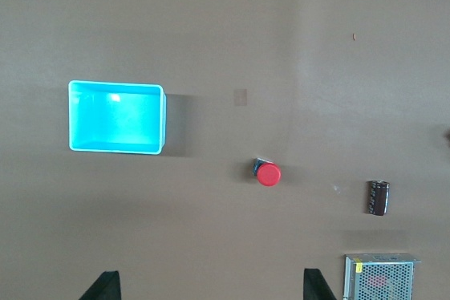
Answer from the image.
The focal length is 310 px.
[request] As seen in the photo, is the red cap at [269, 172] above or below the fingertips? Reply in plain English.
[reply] The red cap at [269, 172] appears above the fingertips in the photo.
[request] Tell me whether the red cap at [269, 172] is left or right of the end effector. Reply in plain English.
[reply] Horizontally, the red cap at [269, 172] is offset from the gripper to the right.
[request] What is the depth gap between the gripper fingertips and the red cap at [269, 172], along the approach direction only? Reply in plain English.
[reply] The red cap at [269, 172] lies ahead of the gripper tips, along the gripper axis, by 0.338 m.
